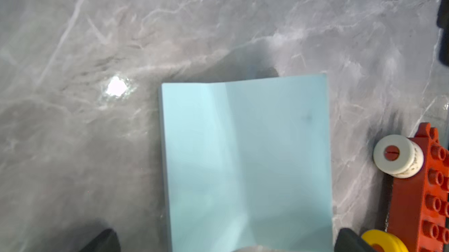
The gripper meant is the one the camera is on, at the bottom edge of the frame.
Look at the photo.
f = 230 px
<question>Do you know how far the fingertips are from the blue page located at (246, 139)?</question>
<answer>0.042 metres.</answer>
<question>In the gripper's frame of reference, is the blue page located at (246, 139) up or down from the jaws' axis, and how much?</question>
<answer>Up 0.027 metres.</answer>
